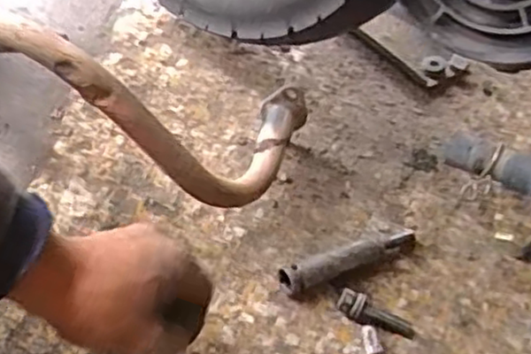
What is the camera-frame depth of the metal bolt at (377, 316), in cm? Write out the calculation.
Opposite edges: (337, 300), (415, 331)
Real size across the view ≈ 6.0 cm
Size in the image = √((415 - 337)² + (331 - 300)²) = 84 px
Focal length ≈ 690 px
Depth = focal length · real size / size in the image = 690 · 6.0 / 84 = 49.3 cm
